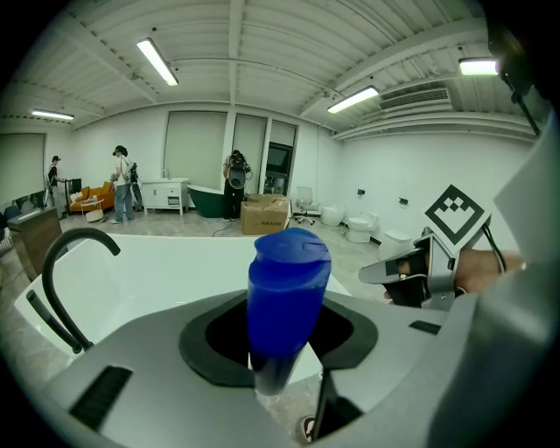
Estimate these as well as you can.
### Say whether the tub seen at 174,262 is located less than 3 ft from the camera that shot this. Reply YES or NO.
YES

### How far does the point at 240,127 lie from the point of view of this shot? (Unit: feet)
9.3 ft

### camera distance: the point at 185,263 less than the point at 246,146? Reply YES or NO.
YES

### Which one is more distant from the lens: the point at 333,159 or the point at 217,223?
The point at 333,159

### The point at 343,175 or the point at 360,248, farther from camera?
The point at 343,175

